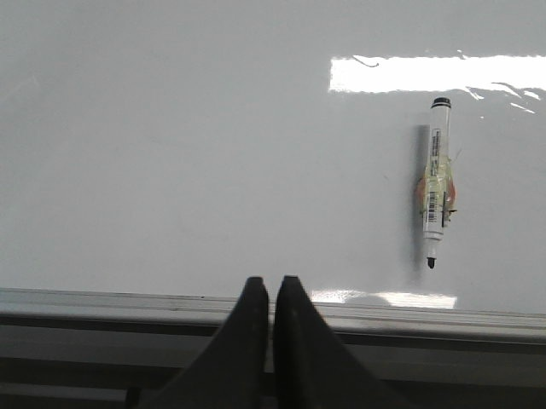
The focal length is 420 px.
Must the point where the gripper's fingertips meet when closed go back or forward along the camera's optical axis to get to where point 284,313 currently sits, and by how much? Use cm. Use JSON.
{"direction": "back", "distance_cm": 2.3}

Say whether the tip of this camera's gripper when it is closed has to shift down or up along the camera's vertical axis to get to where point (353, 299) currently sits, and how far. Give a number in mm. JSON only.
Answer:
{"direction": "down", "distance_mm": 52}

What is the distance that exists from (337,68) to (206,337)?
0.251 metres

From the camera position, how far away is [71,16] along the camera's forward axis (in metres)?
0.392

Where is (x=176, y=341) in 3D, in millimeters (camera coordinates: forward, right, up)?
(320, -73, -116)

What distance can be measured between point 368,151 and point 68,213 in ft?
0.816

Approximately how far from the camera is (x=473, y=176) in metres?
0.347

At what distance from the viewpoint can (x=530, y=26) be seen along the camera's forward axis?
38.5 centimetres

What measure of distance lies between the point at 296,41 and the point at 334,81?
53 mm

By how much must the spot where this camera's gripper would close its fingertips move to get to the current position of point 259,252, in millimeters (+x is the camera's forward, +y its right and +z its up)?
(213, -10, -18)

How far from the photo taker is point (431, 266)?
1.018 ft

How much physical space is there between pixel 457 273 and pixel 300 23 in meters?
0.255

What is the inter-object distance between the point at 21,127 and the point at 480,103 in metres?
0.392

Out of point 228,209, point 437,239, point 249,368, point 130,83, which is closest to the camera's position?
point 249,368

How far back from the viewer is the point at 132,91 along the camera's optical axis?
36.9 cm

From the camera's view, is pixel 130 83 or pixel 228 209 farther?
pixel 130 83

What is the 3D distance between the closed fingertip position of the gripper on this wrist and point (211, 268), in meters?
0.218

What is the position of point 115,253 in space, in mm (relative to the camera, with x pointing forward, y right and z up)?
(330, -123, -52)

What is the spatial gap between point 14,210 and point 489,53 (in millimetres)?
424

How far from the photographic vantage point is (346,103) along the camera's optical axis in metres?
0.366

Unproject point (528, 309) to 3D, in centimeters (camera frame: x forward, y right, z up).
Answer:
(31.9, 19.2, -9.2)

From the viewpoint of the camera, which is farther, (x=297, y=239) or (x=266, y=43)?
(x=266, y=43)

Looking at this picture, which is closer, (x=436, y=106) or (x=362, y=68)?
(x=436, y=106)

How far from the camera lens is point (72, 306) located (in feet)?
1.041

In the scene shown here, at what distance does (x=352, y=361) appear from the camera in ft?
0.248

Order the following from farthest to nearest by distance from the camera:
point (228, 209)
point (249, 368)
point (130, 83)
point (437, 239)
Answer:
point (130, 83)
point (228, 209)
point (437, 239)
point (249, 368)

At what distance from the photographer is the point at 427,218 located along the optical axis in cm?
31.5
